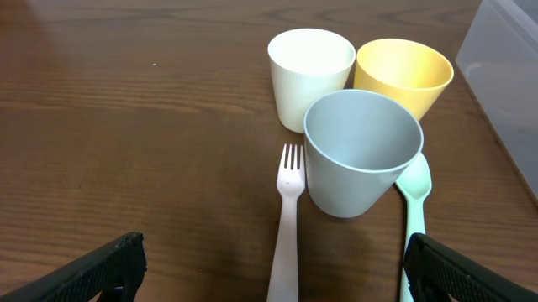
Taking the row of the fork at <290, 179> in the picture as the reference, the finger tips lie below it.
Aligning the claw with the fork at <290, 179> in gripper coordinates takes 1.8 cm to the right and 6.0 cm down.
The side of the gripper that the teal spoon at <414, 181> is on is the right.
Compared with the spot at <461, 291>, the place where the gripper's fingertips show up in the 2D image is higher.
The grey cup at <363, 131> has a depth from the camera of 21.9 cm.
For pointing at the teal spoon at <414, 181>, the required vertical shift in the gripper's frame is down.
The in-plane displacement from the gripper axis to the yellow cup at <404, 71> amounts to 12.8 cm to the right and 2.7 cm up.
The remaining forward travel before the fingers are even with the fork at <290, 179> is 14.2 cm.
